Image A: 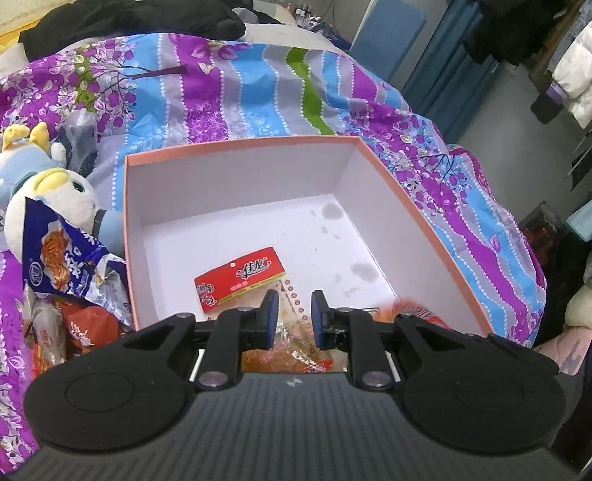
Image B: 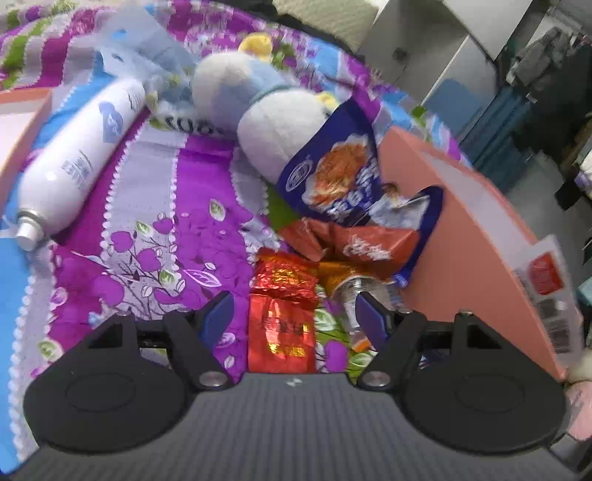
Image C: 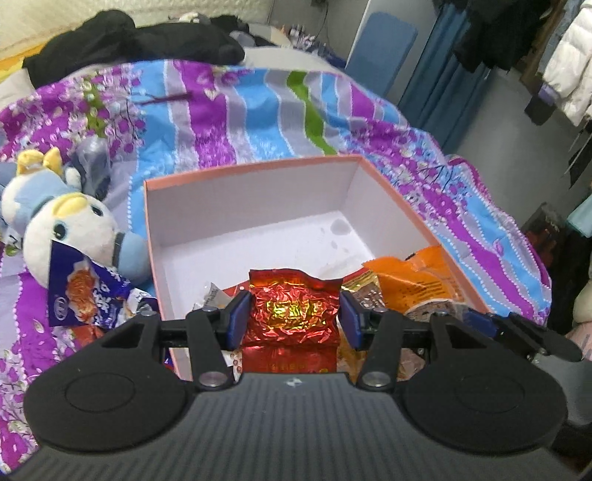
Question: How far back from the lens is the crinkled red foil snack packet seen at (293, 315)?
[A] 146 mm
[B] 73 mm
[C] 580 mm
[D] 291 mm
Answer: [A]

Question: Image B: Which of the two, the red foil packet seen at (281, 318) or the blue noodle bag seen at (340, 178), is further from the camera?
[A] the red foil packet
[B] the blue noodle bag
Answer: [B]

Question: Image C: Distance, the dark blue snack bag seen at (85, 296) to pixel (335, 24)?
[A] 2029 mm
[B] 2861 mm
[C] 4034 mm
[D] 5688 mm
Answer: [A]

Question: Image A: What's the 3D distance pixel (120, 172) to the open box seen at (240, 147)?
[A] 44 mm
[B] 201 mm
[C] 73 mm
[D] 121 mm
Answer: [B]

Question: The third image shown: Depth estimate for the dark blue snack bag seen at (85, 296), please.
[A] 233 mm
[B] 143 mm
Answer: [A]

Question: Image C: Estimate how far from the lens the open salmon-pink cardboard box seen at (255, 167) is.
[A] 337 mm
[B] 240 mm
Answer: [A]

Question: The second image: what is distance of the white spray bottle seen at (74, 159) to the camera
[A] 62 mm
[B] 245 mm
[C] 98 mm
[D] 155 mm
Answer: [D]

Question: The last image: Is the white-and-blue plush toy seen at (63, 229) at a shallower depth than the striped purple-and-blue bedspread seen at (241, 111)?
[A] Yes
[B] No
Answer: [A]

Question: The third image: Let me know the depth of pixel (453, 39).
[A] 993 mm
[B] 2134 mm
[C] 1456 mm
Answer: [C]

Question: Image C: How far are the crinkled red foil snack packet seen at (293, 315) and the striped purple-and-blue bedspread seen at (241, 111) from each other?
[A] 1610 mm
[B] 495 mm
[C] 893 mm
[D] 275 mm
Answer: [B]

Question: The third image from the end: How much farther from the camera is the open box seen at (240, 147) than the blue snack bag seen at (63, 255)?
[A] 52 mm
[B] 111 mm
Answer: [B]

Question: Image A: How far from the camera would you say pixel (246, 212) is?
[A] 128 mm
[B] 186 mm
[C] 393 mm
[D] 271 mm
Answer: [C]

